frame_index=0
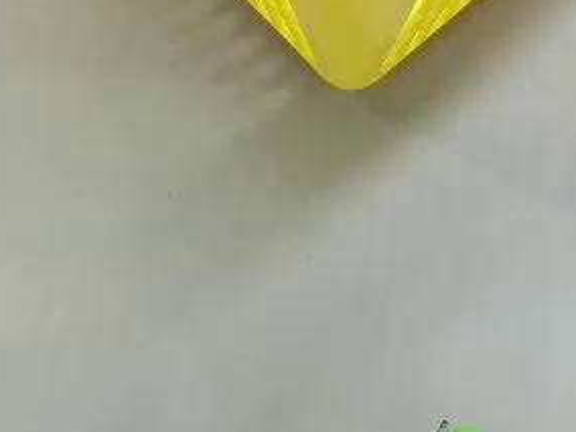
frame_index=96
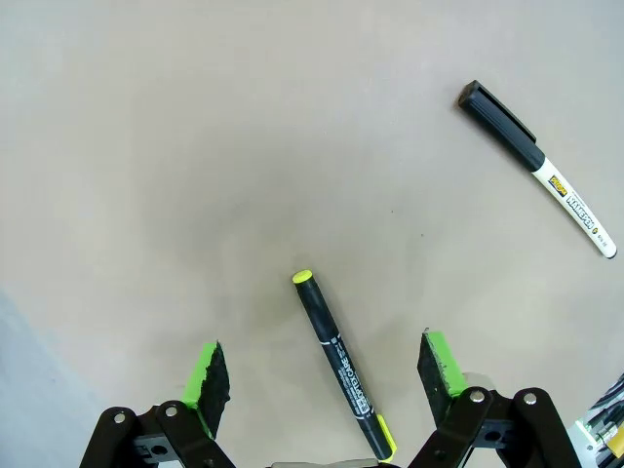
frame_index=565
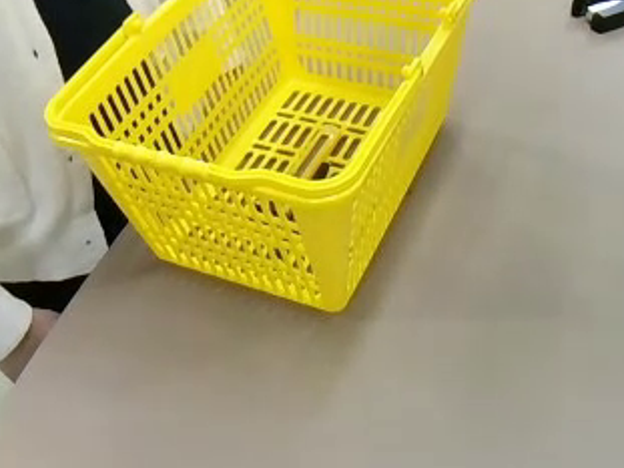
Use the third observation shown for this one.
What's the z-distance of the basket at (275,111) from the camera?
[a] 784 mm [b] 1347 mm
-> a
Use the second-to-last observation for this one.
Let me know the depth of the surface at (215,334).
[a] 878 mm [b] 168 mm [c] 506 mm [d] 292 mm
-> b
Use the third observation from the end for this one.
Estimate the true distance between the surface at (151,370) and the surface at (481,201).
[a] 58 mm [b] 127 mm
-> b
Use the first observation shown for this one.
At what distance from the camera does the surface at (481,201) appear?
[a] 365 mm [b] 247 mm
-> b
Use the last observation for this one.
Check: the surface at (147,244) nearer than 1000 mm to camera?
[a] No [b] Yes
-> b
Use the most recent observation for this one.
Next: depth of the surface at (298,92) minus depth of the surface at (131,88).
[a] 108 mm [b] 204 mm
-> b
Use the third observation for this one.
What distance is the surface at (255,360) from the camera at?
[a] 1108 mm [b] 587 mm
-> b
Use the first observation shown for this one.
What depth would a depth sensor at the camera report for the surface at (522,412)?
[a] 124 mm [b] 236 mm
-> b
